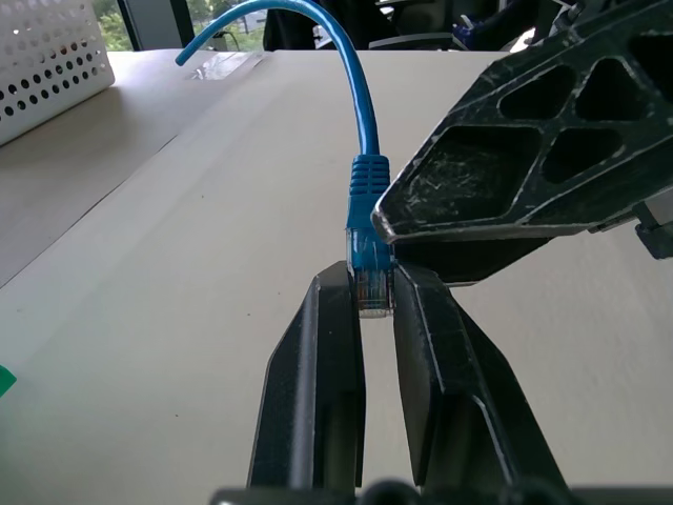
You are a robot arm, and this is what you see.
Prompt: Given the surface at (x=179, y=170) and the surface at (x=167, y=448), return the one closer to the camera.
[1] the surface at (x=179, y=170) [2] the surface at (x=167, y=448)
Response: 2

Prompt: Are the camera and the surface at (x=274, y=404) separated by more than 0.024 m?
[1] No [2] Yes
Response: 2

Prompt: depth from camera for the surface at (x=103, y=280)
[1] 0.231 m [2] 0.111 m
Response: 1

